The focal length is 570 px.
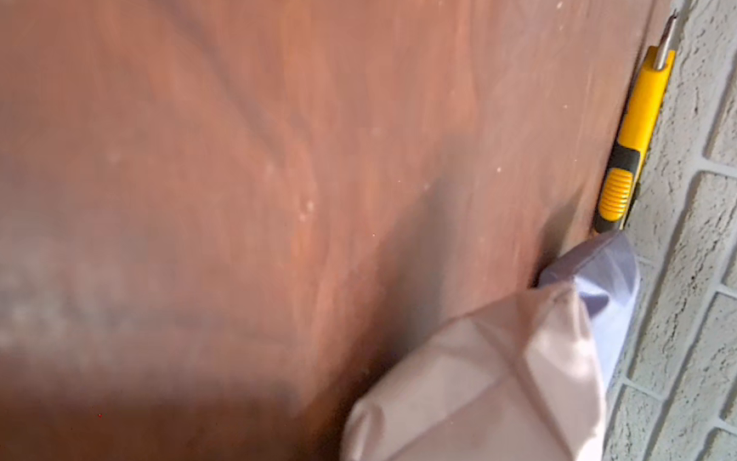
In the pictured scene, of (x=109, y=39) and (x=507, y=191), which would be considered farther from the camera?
(x=507, y=191)

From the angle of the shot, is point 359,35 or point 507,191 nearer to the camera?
point 359,35

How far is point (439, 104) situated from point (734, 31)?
1.439ft

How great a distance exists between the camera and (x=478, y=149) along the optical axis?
132 mm

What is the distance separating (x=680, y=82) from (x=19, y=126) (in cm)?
52.4

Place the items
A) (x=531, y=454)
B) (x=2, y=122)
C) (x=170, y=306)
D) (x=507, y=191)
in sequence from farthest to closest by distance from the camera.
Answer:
(x=507, y=191), (x=531, y=454), (x=170, y=306), (x=2, y=122)

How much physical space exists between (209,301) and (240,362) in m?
0.01

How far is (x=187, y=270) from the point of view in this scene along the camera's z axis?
6.2 centimetres

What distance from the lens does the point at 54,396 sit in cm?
5.2

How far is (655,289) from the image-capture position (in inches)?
22.85

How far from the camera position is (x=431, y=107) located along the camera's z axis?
0.10 metres

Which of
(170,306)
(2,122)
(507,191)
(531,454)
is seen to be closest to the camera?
(2,122)

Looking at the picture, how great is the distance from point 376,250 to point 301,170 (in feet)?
0.10

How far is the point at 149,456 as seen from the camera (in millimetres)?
67

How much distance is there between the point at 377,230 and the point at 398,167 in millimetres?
11

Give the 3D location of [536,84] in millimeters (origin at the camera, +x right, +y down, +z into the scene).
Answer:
(47, -39, 160)

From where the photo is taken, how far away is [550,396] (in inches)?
4.29

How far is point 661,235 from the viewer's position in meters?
0.55

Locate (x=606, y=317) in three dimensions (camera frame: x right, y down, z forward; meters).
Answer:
(0.099, 0.033, 0.247)

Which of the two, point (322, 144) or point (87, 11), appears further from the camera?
point (322, 144)

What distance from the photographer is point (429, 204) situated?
4.59 inches

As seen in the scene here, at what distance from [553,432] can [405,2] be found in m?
0.07

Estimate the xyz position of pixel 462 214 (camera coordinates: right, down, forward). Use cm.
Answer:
(2.2, -0.4, 13.7)
